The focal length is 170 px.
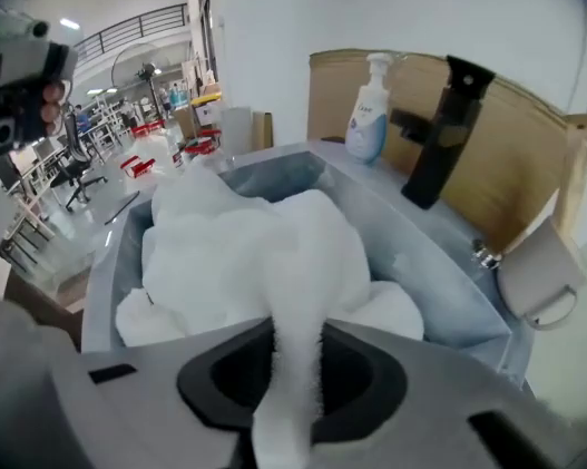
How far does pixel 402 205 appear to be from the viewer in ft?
0.730

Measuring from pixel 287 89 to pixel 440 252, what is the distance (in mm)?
756

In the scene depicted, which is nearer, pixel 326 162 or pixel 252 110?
pixel 326 162

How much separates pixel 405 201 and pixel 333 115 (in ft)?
1.139

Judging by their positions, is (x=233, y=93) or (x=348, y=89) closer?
(x=348, y=89)

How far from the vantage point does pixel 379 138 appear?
10.11 inches

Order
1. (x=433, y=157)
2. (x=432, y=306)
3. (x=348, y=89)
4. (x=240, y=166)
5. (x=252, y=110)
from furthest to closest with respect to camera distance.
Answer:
(x=252, y=110)
(x=348, y=89)
(x=240, y=166)
(x=432, y=306)
(x=433, y=157)

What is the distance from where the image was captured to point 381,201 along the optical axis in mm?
232

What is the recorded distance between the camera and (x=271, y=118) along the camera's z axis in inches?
31.26

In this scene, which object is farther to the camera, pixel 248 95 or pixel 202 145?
pixel 248 95

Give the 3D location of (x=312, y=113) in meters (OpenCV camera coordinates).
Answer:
(0.064, -0.408, 0.492)

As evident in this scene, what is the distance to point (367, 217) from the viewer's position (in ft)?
0.887

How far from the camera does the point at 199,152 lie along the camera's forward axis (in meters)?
0.660

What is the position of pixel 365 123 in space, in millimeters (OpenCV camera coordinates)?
(122, -188, 241)

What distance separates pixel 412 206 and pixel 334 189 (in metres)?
0.146

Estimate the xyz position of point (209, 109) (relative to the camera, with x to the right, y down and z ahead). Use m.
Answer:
(-0.960, -1.440, 1.559)

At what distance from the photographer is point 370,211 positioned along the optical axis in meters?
0.258

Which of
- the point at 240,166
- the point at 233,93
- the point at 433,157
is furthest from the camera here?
the point at 233,93

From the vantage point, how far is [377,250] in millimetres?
273

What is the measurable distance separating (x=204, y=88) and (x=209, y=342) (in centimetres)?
289.4

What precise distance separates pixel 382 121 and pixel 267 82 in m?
0.763

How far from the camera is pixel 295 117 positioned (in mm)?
604

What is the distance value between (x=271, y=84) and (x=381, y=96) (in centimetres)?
71.0
